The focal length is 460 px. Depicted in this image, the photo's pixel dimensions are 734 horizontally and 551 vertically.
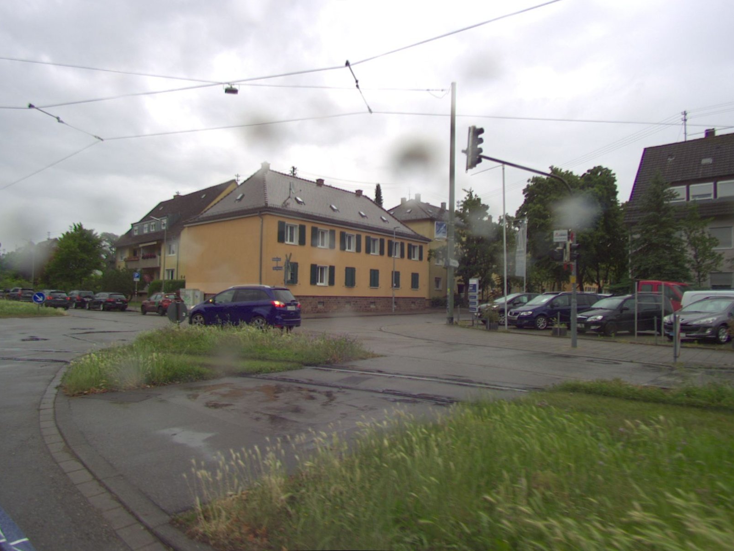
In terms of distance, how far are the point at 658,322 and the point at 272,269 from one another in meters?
20.2

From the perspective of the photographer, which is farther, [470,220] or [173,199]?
[173,199]

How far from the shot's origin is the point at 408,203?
57072 mm

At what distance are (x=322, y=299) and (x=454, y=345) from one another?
2075 cm

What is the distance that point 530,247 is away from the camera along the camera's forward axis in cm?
3566

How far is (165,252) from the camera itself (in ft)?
156

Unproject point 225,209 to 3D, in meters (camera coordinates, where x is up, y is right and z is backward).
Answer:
(4.83, -10.73, -34.10)

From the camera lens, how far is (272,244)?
3015cm

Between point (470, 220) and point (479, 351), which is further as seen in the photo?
point (470, 220)

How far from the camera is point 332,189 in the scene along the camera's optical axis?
137ft

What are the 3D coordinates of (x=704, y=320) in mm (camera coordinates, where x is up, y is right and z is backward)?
(-1432, 11104, -15699)

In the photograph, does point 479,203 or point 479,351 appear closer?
point 479,351

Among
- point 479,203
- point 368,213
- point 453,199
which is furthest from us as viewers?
point 479,203

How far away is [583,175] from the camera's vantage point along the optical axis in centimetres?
4125

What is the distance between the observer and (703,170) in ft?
112

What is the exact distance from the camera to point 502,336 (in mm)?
17982

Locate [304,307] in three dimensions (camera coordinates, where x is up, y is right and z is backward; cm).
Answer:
(-109, -222, -1599)

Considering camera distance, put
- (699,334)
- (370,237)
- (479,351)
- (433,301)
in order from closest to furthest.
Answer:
(479,351) < (699,334) < (370,237) < (433,301)

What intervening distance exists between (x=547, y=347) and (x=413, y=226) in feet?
128

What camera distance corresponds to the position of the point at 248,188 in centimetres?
3462

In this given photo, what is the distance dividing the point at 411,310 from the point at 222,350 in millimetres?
33707

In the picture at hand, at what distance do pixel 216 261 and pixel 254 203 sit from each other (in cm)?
517

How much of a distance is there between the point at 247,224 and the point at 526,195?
21.4m
